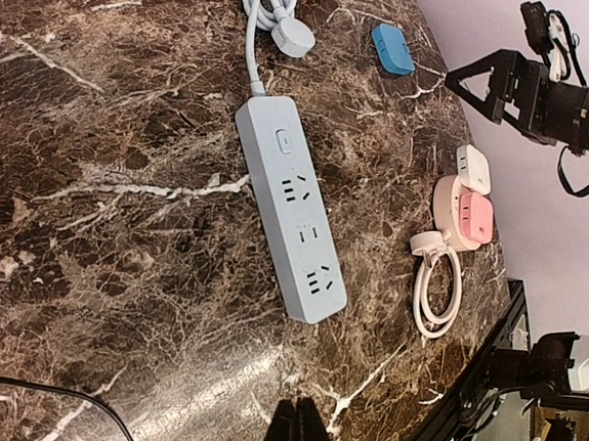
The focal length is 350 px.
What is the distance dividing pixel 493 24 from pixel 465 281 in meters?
0.441

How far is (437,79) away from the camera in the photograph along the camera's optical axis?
0.476 metres

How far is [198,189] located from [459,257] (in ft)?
1.176

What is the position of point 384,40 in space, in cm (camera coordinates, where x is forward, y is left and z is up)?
(38.0, -11.0, 21.9)

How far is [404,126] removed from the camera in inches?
15.70

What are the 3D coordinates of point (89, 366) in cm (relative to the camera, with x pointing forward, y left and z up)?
(18.2, 12.9, -9.2)

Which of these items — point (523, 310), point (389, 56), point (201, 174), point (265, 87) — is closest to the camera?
point (201, 174)

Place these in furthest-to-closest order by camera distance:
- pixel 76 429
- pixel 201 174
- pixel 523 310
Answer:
pixel 523 310 > pixel 201 174 > pixel 76 429

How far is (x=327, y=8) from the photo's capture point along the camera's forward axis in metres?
0.352

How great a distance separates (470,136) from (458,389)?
38.6cm

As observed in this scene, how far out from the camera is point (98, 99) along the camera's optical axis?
20.5 cm

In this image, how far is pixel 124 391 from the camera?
19.2 cm

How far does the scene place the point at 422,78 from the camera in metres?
0.447

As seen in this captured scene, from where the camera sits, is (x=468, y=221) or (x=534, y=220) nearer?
(x=468, y=221)

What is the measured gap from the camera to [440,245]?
0.349m

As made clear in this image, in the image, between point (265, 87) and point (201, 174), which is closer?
point (201, 174)

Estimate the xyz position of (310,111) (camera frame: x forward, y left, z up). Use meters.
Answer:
(0.314, -0.015, 0.101)

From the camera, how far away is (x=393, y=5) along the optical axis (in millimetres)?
443

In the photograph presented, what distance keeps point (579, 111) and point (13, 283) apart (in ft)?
1.431

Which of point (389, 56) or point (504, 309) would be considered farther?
point (504, 309)

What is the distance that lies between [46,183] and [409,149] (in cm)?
36.7

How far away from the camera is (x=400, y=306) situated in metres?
0.353

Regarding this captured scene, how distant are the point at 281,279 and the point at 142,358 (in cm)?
11.6
